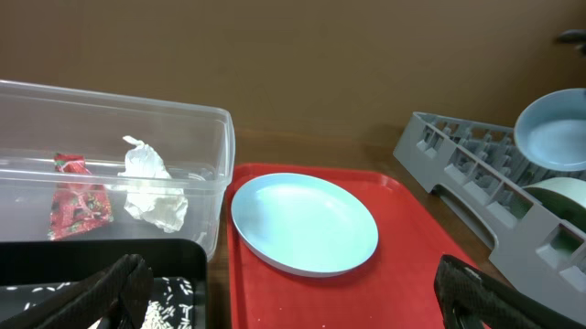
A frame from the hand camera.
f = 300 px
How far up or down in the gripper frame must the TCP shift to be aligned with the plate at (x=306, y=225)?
It's 16.6 cm down.
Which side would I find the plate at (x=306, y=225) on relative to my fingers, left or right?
Hmm, right.
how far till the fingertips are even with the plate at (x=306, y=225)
23.9 cm along the approach axis.
